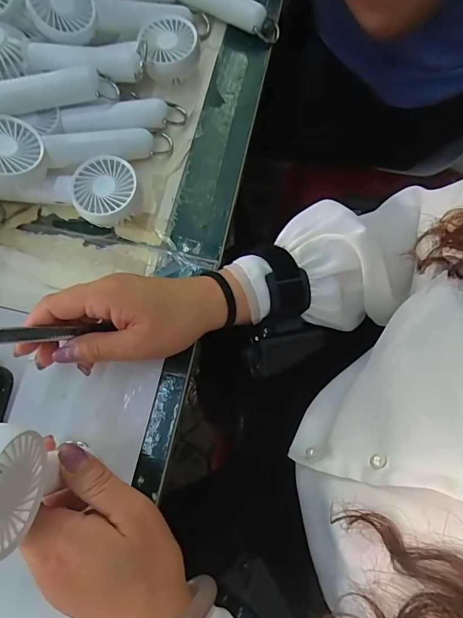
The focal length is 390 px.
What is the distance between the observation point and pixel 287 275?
301 millimetres

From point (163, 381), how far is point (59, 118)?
249 millimetres

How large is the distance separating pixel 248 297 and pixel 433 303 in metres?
0.122

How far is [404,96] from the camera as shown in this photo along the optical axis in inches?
20.92

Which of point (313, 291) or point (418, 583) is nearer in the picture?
point (418, 583)

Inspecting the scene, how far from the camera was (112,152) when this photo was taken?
34.8 centimetres

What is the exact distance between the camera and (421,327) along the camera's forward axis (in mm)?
220

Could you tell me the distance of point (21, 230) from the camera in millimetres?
346

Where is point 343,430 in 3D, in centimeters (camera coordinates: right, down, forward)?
(7.5, 8.1, 25.7)

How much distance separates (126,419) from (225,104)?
0.311 metres

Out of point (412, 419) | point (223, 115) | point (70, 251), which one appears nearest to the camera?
point (412, 419)

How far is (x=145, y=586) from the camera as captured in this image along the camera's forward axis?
200mm

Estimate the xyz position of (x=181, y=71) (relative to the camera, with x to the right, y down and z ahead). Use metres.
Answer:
(-0.047, -0.223, 0.381)

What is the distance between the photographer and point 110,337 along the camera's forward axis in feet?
0.855

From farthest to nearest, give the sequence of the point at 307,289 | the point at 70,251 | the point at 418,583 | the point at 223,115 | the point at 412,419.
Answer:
1. the point at 223,115
2. the point at 70,251
3. the point at 307,289
4. the point at 412,419
5. the point at 418,583

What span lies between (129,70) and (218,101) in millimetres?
86

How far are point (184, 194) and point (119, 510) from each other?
26.5cm

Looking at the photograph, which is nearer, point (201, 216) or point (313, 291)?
point (313, 291)

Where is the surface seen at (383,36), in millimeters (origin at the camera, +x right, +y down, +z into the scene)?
(158, -282, 426)

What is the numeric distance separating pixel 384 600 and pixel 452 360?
4.76 inches

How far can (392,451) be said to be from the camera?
214mm

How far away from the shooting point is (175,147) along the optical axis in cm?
37.7

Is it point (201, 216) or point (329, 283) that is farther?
point (201, 216)
